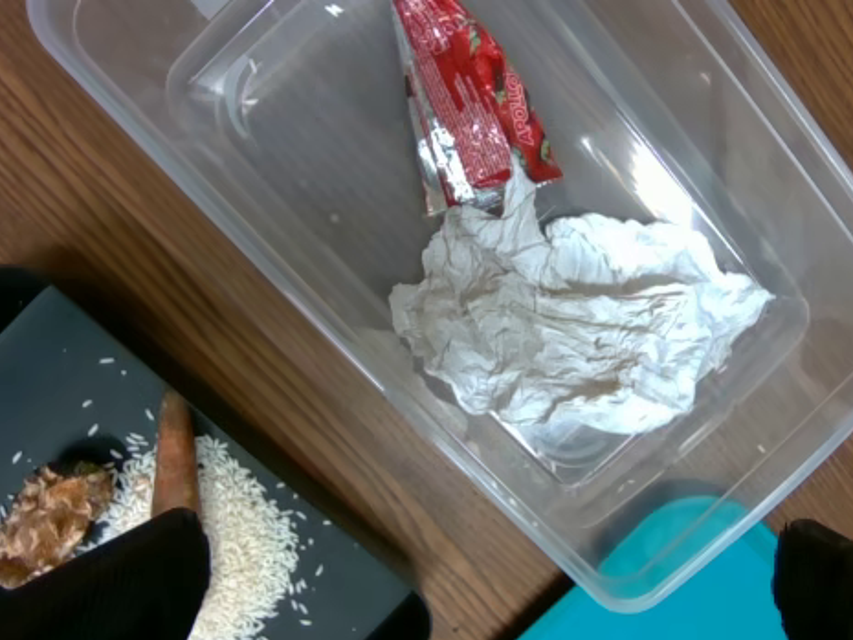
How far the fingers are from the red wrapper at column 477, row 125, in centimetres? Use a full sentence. The distance from the fingertips to the red wrapper at column 477, row 125 is 22 cm.
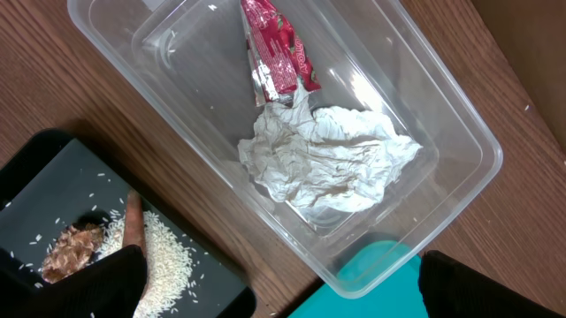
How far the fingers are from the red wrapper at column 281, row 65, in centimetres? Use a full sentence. The distance from the fingertips to the red wrapper at column 281, row 65 is 22 cm.
